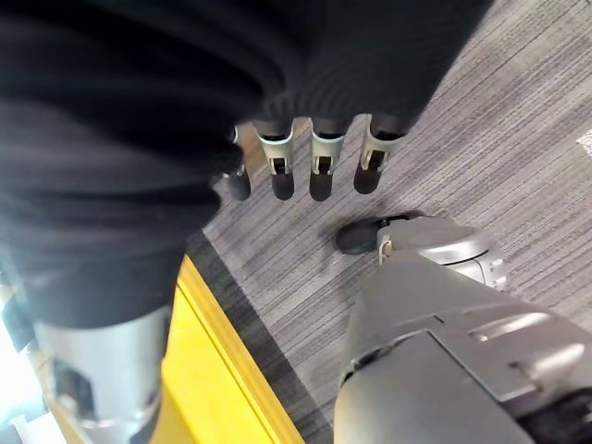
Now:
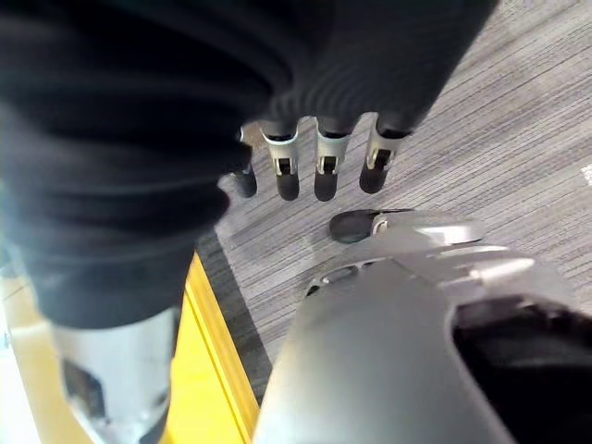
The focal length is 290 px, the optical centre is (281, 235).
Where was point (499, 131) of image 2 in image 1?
[486, 117]
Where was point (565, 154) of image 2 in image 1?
[557, 127]
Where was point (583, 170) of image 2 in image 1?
[579, 141]
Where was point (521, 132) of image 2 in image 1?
[508, 114]
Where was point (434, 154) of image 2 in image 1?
[425, 151]
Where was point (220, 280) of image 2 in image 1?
[239, 312]
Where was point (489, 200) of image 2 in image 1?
[490, 187]
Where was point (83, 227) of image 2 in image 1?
on the gripper
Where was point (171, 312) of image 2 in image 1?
on the gripper
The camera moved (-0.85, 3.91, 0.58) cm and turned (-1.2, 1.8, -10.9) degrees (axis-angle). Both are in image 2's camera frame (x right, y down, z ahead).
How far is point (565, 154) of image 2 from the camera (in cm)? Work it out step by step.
Same point in image 1: (557, 127)
Lens distortion: small
Corrected for the turn = (557, 127) rotated by (1.2, -1.8, 10.9) degrees = (557, 176)
Parallax in y = 176 − 154 = 22 px
Pixels from centre = 176 − 235 = -59 px
Depth = (focal length × move down − pixels from centre × move ahead) / parallax = (290 × 3.91 − (-59) × 0.58) / 22 = (1133.9 − (-34.22)) / 22 = 1168.12 / 22 = 53.1 cm
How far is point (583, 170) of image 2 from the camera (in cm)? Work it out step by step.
Same point in image 1: (579, 141)
Lens distortion: small
Corrected for the turn = (579, 141) rotated by (1.2, -1.8, 10.9) degrees = (575, 193)
Parallax in y = 193 − 170 = 23 px
Pixels from centre = 193 − 235 = -42 px
Depth = (focal length × move down − pixels from centre × move ahead) / parallax = (290 × 3.91 − (-42) × 0.58) / 23 = (1133.9 − (-24.36)) / 23 = 1158.26 / 23 = 50.4 cm
